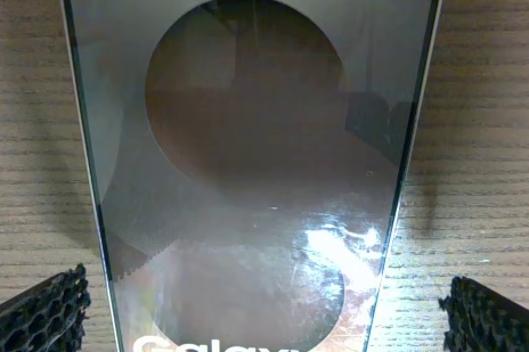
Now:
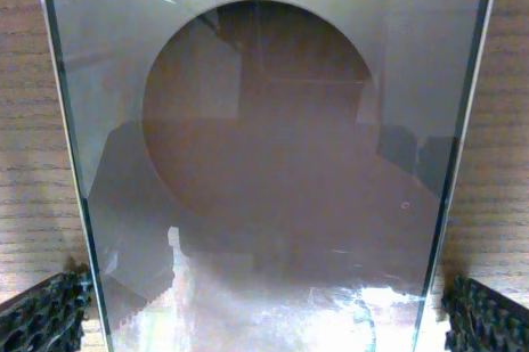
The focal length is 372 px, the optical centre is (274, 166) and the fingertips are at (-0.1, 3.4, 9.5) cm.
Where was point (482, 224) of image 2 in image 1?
[438, 194]
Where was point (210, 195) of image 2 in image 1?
[203, 161]
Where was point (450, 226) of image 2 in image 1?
[411, 194]
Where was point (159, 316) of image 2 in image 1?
[157, 269]
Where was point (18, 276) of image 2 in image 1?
[30, 236]
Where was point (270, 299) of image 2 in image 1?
[254, 255]
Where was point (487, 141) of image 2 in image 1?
[441, 121]
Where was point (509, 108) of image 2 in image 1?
[459, 93]
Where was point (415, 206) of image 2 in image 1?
[378, 173]
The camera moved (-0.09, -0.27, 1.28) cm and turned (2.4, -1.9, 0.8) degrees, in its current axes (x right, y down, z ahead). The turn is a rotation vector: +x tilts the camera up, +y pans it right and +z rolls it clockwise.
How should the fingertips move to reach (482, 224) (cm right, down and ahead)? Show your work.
Same point in image 1: (438, 194)
Lens distortion: small
Without the rotation = (438, 194) rotated by (-2.4, 1.9, -0.8) degrees = (454, 208)
Parallax in x = 454 − 482 = -28 px
Pixels from centre = 454 − 274 = 180 px
Depth = (focal length × move right − pixels from centre × move ahead) ÷ parallax = (372 × (-0.09) − 180 × 1.28) ÷ (-28) = (-33.48 − 230.4) ÷ (-28) = -263.88 ÷ (-28) = 9.4 cm
Right of the camera = (x − centre x) × depth ÷ focal length = (482 − 274) × 9.4 ÷ 372 = 5.3 cm
Down from the camera = (y − centre y) × depth ÷ focal length = (224 − 166) × 9.4 ÷ 372 = 1.5 cm
From the fingertips = (right, down, depth) − fingertips = (5.3, 1.5, 9.4) − (-0.1, 3.4, 9.5) = (5.4, -1.9, -0.1) cm
Between the fingers? no
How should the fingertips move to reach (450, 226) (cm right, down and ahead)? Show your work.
Same point in image 1: (411, 194)
Lens distortion: small
Without the rotation = (411, 194) rotated by (-2.4, 1.9, -0.8) degrees = (426, 208)
Parallax in x = 426 − 450 = -24 px
Pixels from centre = 426 − 274 = 152 px
Depth = (focal length × move right − pixels from centre × move ahead) ÷ parallax = (372 × (-0.09) − 152 × 1.28) ÷ (-24) = (-33.48 − 194.56) ÷ (-24) = -228.04 ÷ (-24) = 9.5 cm
Right of the camera = (x − centre x) × depth ÷ focal length = (450 − 274) × 9.5 ÷ 372 = 4.5 cm
Down from the camera = (y − centre y) × depth ÷ focal length = (226 − 166) × 9.5 ÷ 372 = 1.5 cm
From the fingertips = (right, down, depth) − fingertips = (4.5, 1.5, 9.5) − (-0.1, 3.4, 9.5) = (4.6, -1.9, 0.0) cm
Between the fingers? maybe
